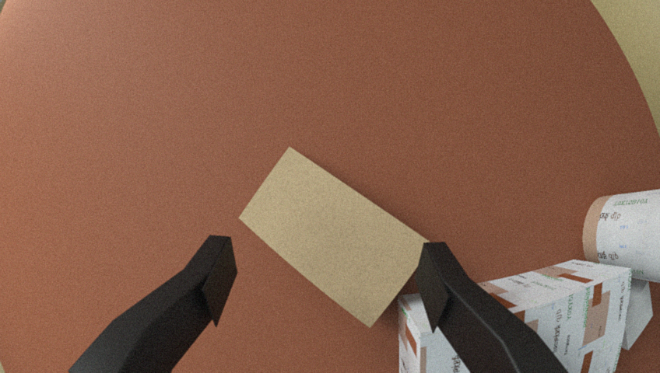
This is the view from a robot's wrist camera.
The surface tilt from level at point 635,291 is 89°.
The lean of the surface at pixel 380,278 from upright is 75°.
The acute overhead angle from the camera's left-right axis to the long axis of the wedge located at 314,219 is 36°.
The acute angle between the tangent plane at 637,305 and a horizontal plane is 1°.
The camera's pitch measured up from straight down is 7°.
